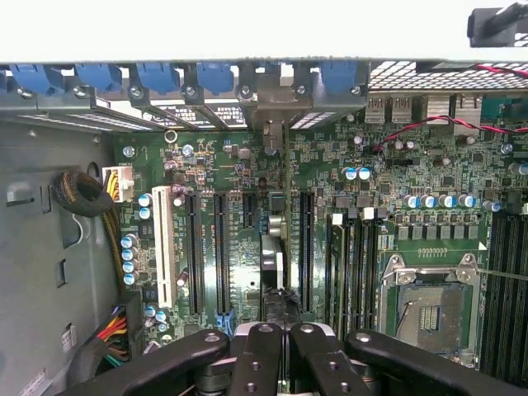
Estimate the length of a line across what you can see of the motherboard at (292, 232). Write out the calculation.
Physical size: about 27.6 cm
Opposite edges: (121, 220), (492, 248)
Size in pixels = sqrt((492 - 121)^2 + (248 - 220)^2) = 372 px
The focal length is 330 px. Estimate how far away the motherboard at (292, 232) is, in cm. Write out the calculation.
Distance = focal length * physical size / size in pixels = 330 * 27.6 / 372 = 24.5 cm
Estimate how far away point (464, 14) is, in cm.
7.9
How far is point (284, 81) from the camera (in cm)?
11.9
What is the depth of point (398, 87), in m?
0.187
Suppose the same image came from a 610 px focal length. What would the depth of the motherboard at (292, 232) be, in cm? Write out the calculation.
Distance = focal length * physical size / size in pixels = 610 * 27.6 / 372 = 45.3 cm
